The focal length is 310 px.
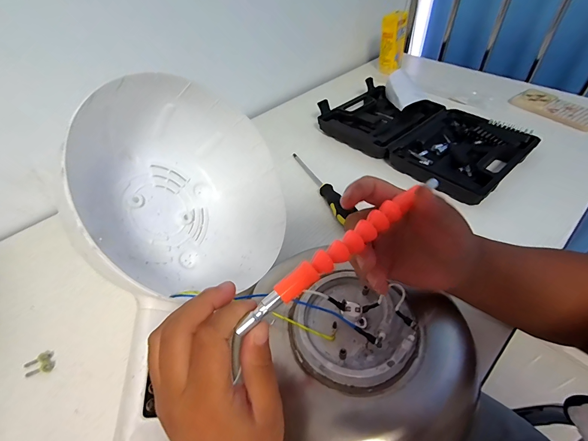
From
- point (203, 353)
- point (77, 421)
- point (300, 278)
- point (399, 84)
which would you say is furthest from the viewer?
point (399, 84)

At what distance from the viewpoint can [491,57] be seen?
3.397 feet

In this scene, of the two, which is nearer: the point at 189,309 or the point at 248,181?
the point at 189,309

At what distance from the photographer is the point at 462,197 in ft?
1.558

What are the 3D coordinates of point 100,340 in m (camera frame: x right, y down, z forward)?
(-0.226, 0.140, 0.364)

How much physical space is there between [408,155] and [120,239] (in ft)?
1.483

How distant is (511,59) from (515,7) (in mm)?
158

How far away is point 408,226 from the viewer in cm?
24.2

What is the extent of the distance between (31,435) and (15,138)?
1.258ft

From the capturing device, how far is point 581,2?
813 millimetres

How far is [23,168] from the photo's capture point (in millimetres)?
468

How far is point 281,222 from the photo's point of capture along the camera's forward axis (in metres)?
0.410

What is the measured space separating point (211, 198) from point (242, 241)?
83mm

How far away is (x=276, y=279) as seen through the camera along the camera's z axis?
343 mm

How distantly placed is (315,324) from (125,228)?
25.2 centimetres

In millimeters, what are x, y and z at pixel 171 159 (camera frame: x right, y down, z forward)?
(-168, -83, 432)

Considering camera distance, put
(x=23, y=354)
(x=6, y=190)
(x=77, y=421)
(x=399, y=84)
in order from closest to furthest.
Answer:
(x=77, y=421)
(x=23, y=354)
(x=6, y=190)
(x=399, y=84)

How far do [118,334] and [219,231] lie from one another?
0.176 meters

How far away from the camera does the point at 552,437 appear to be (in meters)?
0.433

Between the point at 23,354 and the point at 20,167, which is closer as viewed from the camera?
the point at 23,354

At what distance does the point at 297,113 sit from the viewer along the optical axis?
28.27 inches

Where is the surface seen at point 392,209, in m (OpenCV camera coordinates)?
(0.070, -0.008, 0.219)
